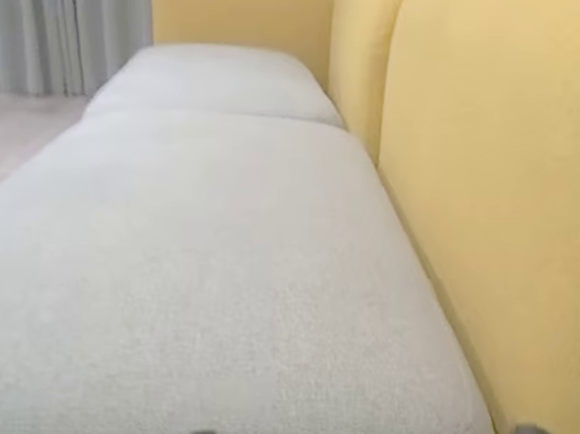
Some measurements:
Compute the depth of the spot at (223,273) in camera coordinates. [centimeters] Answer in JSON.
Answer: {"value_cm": 67.8}
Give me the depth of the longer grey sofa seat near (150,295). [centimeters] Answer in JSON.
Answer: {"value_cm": 62.1}
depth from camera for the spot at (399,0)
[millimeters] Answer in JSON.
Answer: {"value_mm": 1498}
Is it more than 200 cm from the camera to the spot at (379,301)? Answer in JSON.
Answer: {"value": false}
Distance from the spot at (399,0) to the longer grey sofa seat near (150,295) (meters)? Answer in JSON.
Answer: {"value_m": 1.052}
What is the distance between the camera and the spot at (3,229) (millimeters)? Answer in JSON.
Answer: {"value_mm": 776}
